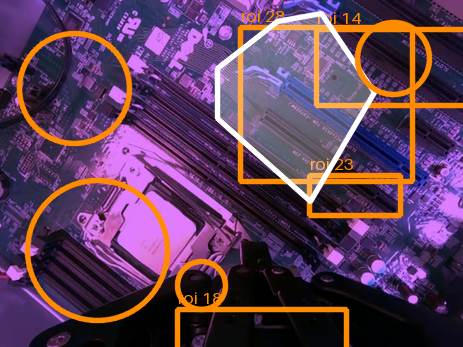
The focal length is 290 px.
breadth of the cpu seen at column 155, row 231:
0.038m
